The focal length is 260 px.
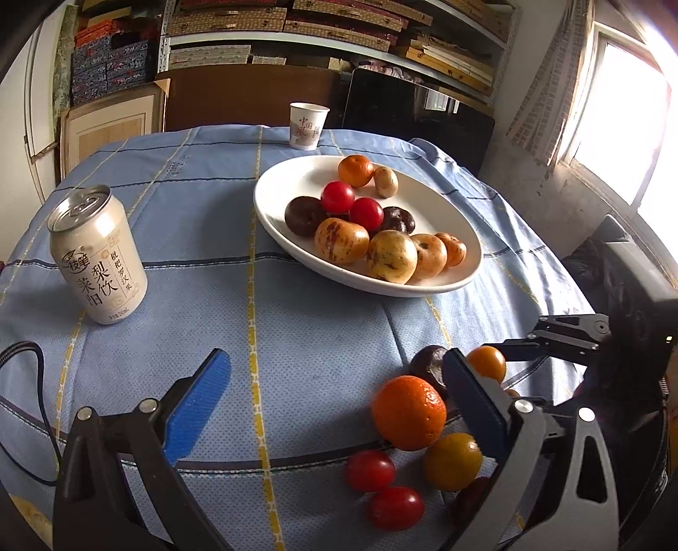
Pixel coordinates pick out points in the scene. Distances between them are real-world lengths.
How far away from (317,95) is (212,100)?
50.0 centimetres

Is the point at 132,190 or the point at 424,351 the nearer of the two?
the point at 424,351

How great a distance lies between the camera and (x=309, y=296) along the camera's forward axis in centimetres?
20.7

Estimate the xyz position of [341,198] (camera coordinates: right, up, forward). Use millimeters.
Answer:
(5, 69, 215)

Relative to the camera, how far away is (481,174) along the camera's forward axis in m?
1.475

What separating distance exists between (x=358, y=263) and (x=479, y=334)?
136 millimetres

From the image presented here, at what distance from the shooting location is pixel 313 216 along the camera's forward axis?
22.4 cm

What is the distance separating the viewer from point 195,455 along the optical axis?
4.26 inches

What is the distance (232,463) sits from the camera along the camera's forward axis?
112mm

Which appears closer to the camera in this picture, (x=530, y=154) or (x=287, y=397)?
(x=287, y=397)

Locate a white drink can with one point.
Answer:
[98,261]

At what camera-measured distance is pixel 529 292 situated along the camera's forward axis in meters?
0.262

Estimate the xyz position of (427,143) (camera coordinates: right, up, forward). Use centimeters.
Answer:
(25.7, 37.6, 62.3)

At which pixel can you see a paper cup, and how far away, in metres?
[308, 125], 0.404 metres

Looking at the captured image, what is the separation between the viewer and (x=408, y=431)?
115mm

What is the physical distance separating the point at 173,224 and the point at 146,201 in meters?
0.076

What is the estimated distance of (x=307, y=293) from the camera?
208mm

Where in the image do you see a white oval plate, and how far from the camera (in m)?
(468, 237), 0.280 m

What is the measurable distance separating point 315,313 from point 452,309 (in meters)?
0.134

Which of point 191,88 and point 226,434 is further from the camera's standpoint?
point 191,88
